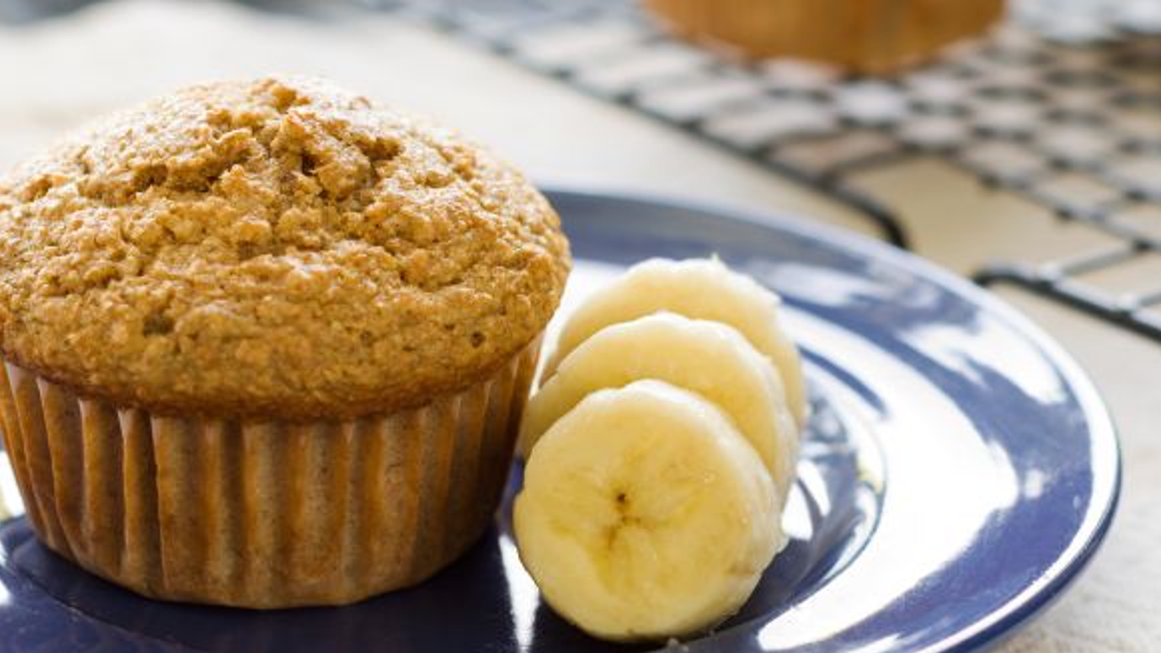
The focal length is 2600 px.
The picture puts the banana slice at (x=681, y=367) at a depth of 32cm.
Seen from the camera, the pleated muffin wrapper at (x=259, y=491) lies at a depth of 32cm.
